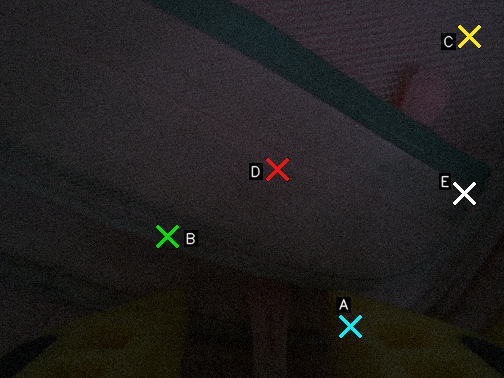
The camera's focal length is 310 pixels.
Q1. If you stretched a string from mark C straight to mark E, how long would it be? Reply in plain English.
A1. Best guess: 4.7 cm.

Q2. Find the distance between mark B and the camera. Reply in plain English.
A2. It's roughly 7.8 cm from the lens.

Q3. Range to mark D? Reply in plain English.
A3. Looks like 8.4 cm.

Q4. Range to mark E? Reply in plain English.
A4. I'd estimate 9.9 cm.

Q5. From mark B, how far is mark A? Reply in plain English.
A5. Best guess: 4.8 cm.

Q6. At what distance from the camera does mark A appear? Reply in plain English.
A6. Mark A sits about 6.9 cm away.

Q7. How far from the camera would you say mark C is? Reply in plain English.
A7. Close to 8.9 cm.

